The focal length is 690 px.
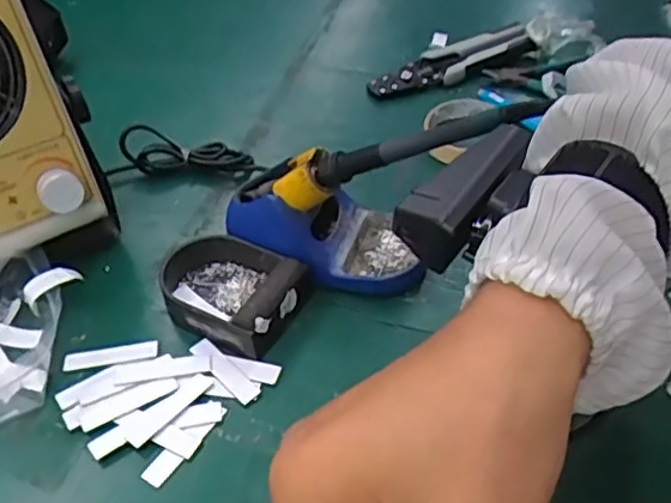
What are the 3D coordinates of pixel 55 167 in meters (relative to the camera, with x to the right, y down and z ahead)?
(-0.195, -0.059, 0.497)

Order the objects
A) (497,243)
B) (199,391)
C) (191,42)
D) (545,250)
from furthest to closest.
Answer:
(191,42), (199,391), (497,243), (545,250)

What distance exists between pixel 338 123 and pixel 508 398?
0.511 m

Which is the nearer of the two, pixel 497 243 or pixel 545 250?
pixel 545 250

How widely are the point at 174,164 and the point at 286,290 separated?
0.645 ft

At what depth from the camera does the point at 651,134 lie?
0.862ft

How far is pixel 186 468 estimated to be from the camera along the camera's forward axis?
429 mm

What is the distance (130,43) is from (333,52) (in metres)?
0.236

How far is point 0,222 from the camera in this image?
1.618 ft

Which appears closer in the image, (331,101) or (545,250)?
(545,250)

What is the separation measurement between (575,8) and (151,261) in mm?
602

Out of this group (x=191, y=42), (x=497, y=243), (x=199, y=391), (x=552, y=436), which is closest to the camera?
(x=552, y=436)

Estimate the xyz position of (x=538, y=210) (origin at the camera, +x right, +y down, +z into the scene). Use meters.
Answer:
(0.067, -0.014, 0.226)

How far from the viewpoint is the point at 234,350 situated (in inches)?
19.09

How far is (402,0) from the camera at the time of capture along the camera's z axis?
913 mm

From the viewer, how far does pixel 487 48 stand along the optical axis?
2.389 feet

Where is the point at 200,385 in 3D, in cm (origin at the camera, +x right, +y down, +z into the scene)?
(-9.1, 9.0, 47.0)

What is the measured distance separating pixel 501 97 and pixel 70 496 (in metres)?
0.513

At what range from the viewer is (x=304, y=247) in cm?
50.7

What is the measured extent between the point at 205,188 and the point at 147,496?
0.289m

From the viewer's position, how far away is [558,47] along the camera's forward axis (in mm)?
755

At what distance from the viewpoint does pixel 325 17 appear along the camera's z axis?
0.801 metres
